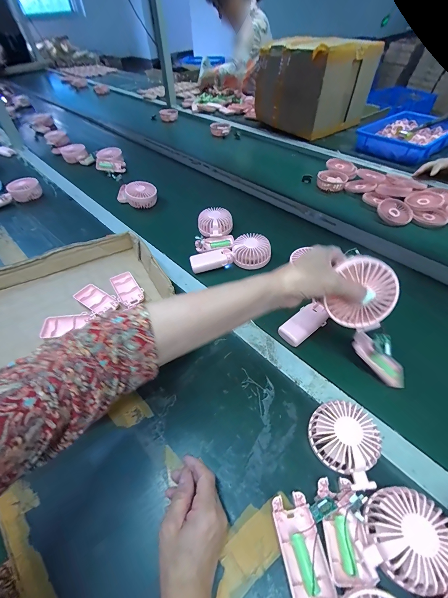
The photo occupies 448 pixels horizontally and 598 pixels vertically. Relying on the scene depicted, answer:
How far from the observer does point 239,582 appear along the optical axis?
0.296 m

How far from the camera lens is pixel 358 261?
0.329m

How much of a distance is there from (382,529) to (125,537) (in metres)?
0.286

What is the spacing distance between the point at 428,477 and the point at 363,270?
0.913 ft

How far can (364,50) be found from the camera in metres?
1.047

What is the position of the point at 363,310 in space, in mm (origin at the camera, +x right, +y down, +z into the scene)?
(175, 14, 347)

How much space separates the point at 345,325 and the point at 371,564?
0.822 feet

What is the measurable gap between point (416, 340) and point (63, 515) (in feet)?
2.080

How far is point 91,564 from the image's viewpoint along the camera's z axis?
30.8 cm

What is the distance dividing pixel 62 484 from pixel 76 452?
39 millimetres

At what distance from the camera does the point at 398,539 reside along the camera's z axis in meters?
0.282

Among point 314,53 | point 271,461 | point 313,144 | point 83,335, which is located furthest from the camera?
point 313,144

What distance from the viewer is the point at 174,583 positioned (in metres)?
0.255

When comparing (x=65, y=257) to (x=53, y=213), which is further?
(x=53, y=213)

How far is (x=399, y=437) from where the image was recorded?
1.273 ft

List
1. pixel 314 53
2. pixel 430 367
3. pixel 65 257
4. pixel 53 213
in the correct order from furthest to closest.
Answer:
1. pixel 314 53
2. pixel 53 213
3. pixel 65 257
4. pixel 430 367

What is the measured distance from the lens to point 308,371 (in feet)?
1.467

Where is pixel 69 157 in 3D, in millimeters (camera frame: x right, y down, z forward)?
(-624, -571, 1114)

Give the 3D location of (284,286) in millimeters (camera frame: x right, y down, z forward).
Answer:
(65, -14, 297)

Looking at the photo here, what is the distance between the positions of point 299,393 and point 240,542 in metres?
0.201

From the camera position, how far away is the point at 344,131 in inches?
49.48

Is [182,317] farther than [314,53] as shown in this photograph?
No

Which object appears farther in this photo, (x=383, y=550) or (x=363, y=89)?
(x=363, y=89)
